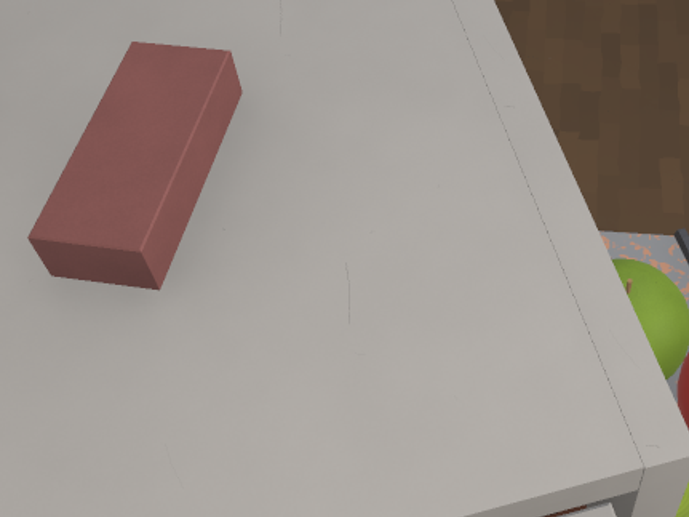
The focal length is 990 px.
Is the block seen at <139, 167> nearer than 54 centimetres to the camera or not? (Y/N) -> Y.
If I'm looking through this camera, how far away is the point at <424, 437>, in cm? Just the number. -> 24.3
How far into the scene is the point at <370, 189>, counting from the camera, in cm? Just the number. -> 29.1
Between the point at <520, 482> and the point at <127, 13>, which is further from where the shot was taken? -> point at <127, 13>
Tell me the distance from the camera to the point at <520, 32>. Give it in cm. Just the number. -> 204.0
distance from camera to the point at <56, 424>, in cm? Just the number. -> 25.9
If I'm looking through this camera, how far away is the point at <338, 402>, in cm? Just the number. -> 25.2
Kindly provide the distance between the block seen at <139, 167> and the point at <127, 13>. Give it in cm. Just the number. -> 9.3
